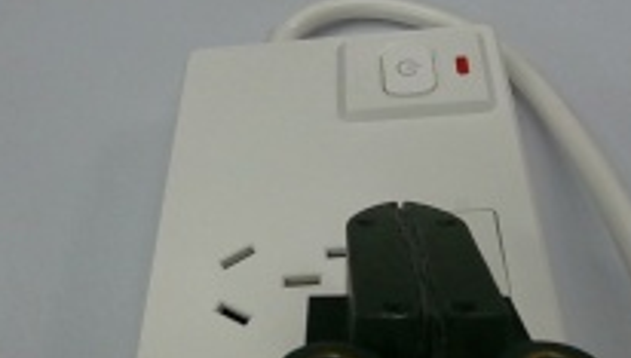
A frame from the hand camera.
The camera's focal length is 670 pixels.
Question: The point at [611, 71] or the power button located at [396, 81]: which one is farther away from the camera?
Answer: The point at [611, 71].

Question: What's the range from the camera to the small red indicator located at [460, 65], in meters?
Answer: 0.169 meters.

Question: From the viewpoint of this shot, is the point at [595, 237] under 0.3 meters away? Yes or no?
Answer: Yes.

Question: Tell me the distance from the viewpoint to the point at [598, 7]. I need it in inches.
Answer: 8.5 inches.

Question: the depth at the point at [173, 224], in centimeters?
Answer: 15.2 centimeters.

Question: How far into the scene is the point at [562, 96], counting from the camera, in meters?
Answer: 0.195 meters.

